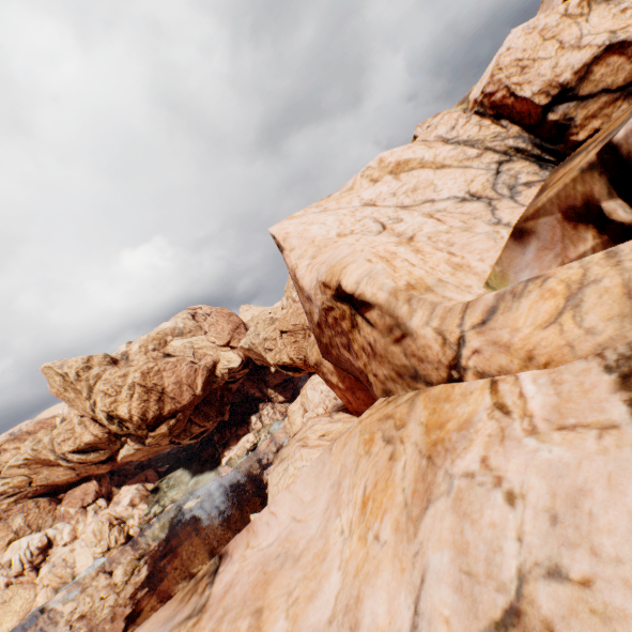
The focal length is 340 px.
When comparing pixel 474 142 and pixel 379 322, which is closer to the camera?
pixel 379 322

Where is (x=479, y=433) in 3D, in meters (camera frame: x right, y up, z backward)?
(2.73, -1.94, -5.65)

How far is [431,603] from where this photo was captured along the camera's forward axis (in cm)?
444

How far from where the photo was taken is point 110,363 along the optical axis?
80215 millimetres

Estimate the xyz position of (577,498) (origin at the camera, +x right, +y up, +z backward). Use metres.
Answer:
(2.98, -2.07, -3.85)

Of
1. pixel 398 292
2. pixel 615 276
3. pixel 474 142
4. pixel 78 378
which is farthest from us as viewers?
pixel 78 378

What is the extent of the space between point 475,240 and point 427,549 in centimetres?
1023

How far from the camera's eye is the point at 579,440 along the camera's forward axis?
4.32m

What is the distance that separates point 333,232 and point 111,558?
9818 cm

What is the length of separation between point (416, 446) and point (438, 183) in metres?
13.6

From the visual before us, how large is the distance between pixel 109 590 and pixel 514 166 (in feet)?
285

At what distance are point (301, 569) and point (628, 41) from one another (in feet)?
66.1

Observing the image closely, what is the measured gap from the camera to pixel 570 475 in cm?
405

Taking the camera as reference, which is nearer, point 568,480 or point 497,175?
point 568,480

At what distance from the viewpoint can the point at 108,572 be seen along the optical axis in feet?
235

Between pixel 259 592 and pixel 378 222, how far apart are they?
1260cm

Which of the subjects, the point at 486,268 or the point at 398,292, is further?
the point at 486,268

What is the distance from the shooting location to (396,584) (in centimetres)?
504

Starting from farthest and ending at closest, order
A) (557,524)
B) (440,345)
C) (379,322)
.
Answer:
(379,322), (440,345), (557,524)

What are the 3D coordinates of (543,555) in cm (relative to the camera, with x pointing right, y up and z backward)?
(253, -265, -377)

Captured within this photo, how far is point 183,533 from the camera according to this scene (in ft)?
222

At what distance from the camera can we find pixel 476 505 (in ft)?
15.7

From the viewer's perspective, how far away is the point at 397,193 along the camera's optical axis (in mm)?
16482
